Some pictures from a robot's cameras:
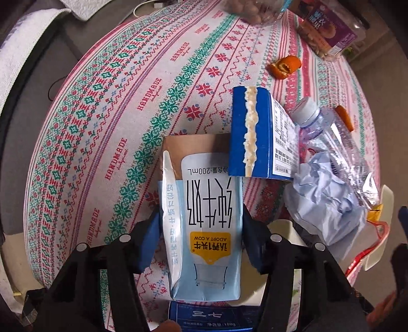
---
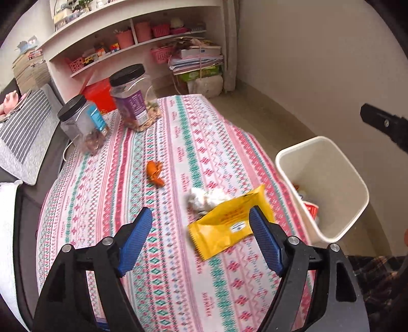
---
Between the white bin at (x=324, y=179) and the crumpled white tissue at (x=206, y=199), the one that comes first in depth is the crumpled white tissue.
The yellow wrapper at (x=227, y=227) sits 8.7 inches from the camera.
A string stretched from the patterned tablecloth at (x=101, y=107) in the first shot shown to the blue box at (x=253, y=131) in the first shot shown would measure 5.8 inches.
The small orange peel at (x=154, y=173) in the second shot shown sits 11.3 inches from the camera.
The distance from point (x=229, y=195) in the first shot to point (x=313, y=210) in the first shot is 3.0 inches.
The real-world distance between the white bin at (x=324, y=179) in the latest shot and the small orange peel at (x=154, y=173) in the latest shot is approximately 18.1 inches.
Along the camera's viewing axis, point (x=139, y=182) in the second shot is 11.9 inches out.
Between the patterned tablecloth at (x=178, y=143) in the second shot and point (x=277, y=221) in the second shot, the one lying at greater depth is the patterned tablecloth at (x=178, y=143) in the second shot.
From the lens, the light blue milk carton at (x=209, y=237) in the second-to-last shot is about 3.7 inches away.
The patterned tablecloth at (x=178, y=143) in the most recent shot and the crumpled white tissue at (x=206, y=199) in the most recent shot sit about 6.7 inches from each other.
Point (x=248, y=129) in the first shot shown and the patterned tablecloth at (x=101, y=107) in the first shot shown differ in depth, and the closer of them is point (x=248, y=129) in the first shot shown.
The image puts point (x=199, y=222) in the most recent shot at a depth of 8.6 inches.
